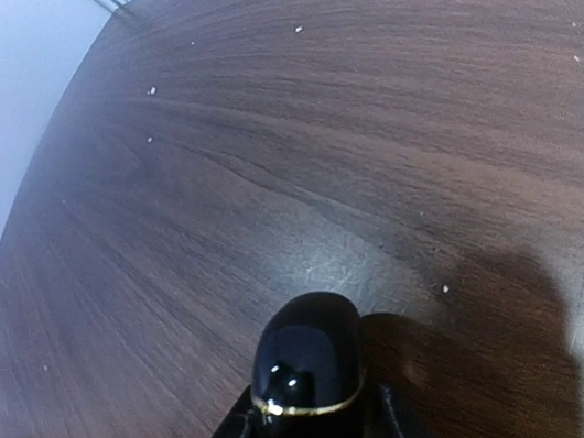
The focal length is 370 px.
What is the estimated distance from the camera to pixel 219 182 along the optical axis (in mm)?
177

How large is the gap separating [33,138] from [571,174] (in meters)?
0.682

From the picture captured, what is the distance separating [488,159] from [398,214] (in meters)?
0.035

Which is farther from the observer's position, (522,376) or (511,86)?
(511,86)

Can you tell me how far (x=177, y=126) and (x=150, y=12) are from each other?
0.255m

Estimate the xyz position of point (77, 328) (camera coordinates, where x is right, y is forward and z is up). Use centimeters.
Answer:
(-14.7, 22.1, -7.6)

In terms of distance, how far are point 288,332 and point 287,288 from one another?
0.057 meters

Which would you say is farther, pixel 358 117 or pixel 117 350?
pixel 117 350

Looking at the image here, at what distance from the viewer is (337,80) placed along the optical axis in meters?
0.155

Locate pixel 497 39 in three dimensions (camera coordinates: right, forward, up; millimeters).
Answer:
(77, 115, 68)

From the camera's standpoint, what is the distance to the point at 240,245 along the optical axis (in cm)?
15.5

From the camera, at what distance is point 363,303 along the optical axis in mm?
116

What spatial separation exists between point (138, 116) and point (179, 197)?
11.5cm

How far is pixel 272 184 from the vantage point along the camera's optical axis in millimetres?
156

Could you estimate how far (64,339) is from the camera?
9.04 inches

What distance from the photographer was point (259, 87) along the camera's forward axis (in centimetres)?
18.5

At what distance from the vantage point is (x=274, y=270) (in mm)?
140

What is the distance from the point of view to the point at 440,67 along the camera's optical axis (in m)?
0.126

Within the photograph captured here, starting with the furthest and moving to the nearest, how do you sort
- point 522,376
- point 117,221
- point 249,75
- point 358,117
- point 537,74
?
point 117,221 → point 249,75 → point 358,117 → point 537,74 → point 522,376

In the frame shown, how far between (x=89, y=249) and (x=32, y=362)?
137 millimetres

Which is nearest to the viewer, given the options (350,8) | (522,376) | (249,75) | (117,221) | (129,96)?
(522,376)

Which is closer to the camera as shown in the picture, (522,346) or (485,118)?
(522,346)

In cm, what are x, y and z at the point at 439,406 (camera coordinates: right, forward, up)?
(4.1, 9.1, -5.4)
